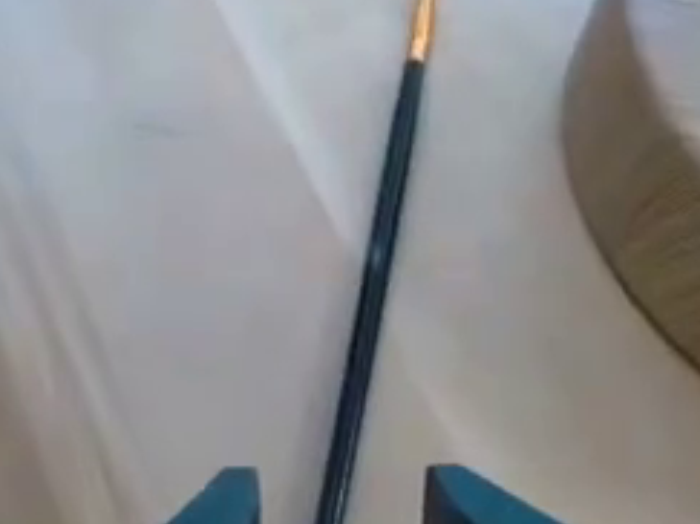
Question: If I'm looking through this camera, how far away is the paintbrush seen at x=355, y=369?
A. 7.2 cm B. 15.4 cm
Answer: B

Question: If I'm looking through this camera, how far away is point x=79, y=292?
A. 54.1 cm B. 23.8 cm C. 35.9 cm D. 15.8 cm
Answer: D

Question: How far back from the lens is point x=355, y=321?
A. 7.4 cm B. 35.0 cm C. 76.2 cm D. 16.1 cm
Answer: D

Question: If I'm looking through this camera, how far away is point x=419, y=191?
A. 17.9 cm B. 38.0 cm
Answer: A

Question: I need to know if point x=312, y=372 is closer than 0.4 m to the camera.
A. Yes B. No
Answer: A

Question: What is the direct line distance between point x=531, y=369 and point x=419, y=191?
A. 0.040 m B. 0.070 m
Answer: A

